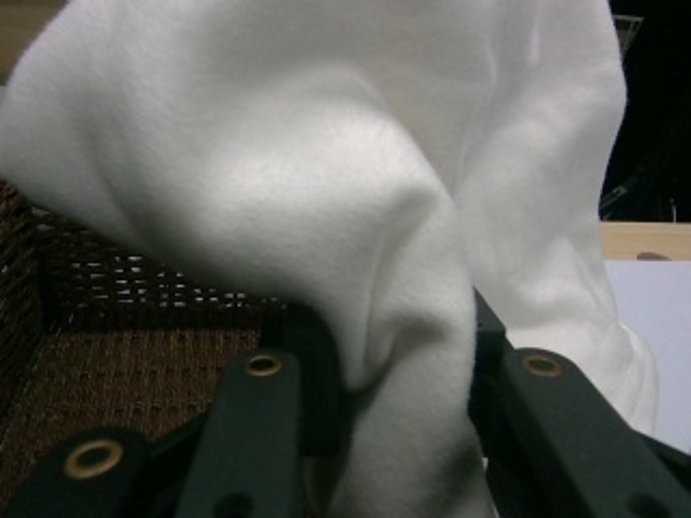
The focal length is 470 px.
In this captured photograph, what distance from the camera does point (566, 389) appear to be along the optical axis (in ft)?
0.221

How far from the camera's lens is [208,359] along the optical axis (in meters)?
0.310

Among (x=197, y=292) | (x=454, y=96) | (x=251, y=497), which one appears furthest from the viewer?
(x=197, y=292)

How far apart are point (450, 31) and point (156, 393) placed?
10.60 inches

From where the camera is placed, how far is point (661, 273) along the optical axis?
1.550 ft

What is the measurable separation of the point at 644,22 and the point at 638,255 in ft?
3.674

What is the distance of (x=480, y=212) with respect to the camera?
11.6 centimetres

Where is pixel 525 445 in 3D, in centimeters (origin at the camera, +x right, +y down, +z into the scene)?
(2.4, 2.5, 6.3)

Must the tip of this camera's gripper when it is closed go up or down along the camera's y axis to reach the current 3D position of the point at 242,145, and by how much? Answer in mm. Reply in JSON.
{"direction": "up", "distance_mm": 26}

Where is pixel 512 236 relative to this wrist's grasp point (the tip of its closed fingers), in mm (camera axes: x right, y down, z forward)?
(36, -13, 7)

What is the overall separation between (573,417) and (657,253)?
577mm

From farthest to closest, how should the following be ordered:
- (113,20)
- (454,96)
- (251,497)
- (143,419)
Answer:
(143,419)
(454,96)
(113,20)
(251,497)

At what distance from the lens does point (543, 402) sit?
0.064 metres

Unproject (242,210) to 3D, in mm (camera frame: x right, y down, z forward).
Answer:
(-16, -7, 71)

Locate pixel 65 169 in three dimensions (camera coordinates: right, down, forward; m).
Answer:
(-0.046, -0.015, 0.076)

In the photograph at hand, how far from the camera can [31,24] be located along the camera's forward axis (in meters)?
1.320

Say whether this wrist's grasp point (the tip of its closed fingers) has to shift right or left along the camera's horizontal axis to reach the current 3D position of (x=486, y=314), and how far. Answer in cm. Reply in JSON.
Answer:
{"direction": "right", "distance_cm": 1.8}

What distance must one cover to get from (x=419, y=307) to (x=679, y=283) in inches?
19.76

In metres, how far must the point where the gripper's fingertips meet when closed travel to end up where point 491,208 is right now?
0.036

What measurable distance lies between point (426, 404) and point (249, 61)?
0.202ft

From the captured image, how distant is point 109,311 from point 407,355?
30.5 cm

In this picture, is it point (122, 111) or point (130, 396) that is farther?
point (130, 396)

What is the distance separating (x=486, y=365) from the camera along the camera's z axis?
79 millimetres

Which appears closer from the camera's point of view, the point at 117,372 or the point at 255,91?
the point at 255,91

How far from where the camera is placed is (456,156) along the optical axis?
99 millimetres

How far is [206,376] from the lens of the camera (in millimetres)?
299

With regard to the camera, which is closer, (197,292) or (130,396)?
(130,396)
